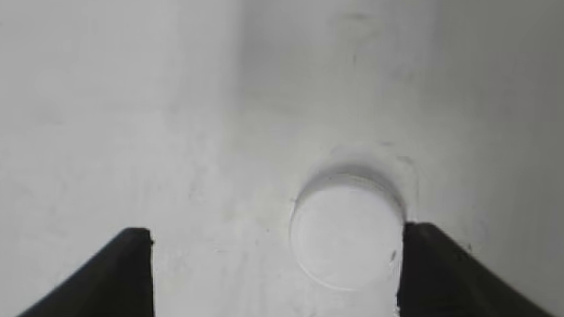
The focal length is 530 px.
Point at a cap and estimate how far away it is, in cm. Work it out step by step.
Location: (347, 232)
Endpoints: (341, 290), (352, 163)
Size in the image = √((352 - 341)² + (290 - 163)²) = 127 px
Actual size ≈ 4.8 cm
Distance from the camera = focal length · actual size / size in the image = 530 · 4.8 / 127 = 20.0 cm
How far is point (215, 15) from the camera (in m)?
0.178
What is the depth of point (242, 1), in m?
0.175
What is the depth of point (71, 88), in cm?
19.4
